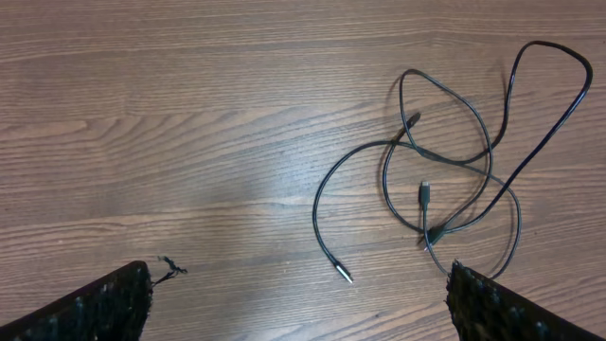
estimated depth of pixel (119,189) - 38.1 centimeters.
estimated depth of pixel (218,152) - 40.1 centimeters.
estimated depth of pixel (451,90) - 45.0 centimeters.
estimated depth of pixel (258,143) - 40.9 centimeters.
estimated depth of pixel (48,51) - 38.9 centimeters.
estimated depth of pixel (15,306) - 35.4 centimeters.
